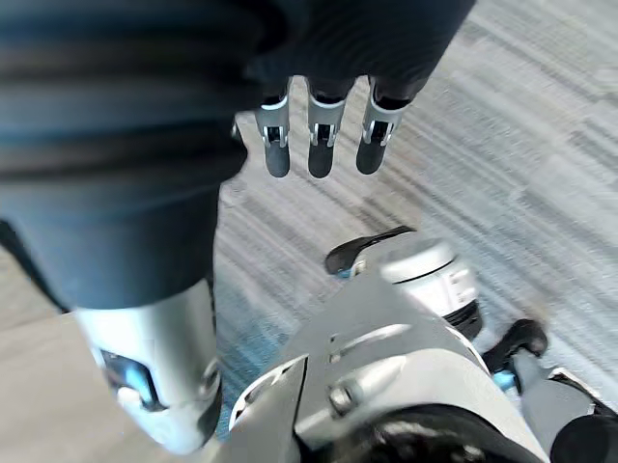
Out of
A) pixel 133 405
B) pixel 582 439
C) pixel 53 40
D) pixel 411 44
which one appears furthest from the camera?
pixel 582 439

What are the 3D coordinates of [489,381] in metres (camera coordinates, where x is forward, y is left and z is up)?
(0.106, -0.068, -0.050)

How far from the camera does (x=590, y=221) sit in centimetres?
53.5

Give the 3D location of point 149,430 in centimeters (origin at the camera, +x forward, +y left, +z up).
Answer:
(9.3, 4.9, -6.0)

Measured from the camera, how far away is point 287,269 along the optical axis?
63.7 centimetres

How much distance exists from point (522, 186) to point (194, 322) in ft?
2.20

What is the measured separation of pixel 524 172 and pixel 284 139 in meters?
0.60

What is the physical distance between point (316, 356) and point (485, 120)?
2.091 feet

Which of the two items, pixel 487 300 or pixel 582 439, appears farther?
pixel 487 300

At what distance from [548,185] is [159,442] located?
2.330ft

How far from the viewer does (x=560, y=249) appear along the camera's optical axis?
0.54m

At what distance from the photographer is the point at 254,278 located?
2.138 ft

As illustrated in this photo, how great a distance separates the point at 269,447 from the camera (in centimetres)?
9.3

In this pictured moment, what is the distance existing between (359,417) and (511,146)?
2.156 ft

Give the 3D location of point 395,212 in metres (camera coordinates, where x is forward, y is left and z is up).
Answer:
(0.598, -0.193, 0.062)

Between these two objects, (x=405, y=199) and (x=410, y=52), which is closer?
(x=410, y=52)

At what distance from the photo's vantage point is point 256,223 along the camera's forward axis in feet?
2.15

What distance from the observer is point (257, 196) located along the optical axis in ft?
2.16

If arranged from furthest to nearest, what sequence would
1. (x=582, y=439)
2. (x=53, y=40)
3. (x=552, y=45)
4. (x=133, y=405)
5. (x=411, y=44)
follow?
(x=552, y=45)
(x=582, y=439)
(x=133, y=405)
(x=411, y=44)
(x=53, y=40)

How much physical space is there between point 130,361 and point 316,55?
90 mm

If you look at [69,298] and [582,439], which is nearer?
[69,298]

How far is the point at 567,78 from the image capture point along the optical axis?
1.794 ft

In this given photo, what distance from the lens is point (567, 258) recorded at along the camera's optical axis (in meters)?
0.54
